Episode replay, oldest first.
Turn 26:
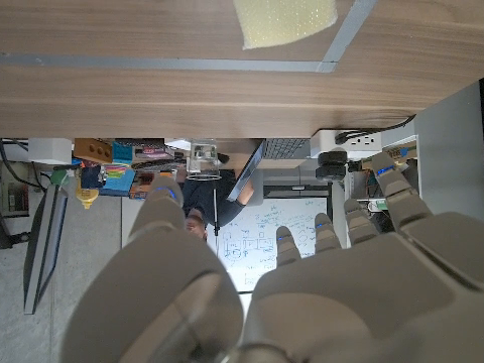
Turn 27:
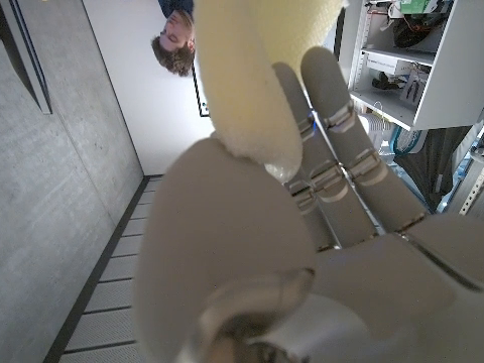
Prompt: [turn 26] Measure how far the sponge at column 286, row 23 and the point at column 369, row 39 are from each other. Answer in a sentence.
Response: The segment joining the sponge at column 286, row 23 and the point at column 369, row 39 has a length of 10.3 centimetres.

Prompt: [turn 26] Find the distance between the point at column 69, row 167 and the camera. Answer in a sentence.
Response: The distance between the lens and the point at column 69, row 167 is 107.6 centimetres.

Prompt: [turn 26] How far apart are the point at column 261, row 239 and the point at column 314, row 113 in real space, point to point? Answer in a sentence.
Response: The Euclidean distance from the point at column 261, row 239 to the point at column 314, row 113 measures 170.3 centimetres.

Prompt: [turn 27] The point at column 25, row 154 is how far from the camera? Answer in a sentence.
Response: The estimated depth of the point at column 25, row 154 from the camera is 128.3 centimetres.

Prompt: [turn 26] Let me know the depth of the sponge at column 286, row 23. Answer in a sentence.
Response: Measured from the camera, the sponge at column 286, row 23 is 17.3 centimetres away.

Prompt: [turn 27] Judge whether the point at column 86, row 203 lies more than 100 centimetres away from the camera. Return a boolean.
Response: True

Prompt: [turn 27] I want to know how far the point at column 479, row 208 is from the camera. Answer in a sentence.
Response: The distance from the camera to the point at column 479, row 208 is 130.9 centimetres.

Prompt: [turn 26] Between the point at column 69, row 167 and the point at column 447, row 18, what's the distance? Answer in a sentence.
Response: The distance of the point at column 69, row 167 from the point at column 447, row 18 is about 128.7 centimetres.

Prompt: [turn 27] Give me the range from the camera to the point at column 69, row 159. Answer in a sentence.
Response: Measured from the camera, the point at column 69, row 159 is 157.8 centimetres away.

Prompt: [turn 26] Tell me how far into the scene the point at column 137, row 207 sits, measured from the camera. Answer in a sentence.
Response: The point at column 137, row 207 sits 223.5 centimetres from the camera.

